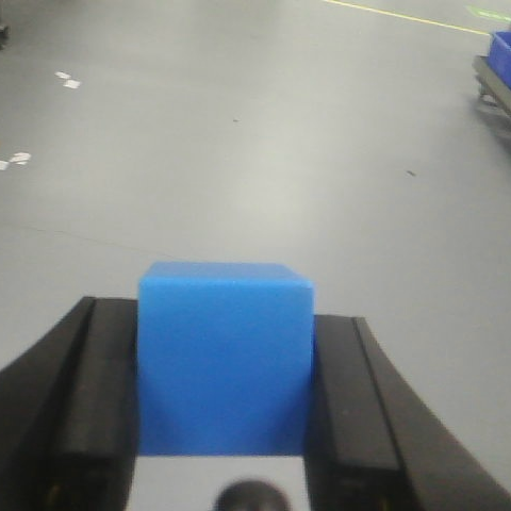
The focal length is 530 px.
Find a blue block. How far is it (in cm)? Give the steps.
Position in the image: (226, 338)
Opposite edges: (138, 359), (312, 359)
Apparent span = 312 - 138 = 174 px
Actual span ≈ 3.9 cm
Depth = focal length · actual span / apparent span = 530 · 3.9 / 174 = 11.9 cm
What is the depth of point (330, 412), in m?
0.101
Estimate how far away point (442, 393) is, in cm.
126.3
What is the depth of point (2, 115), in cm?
187.6
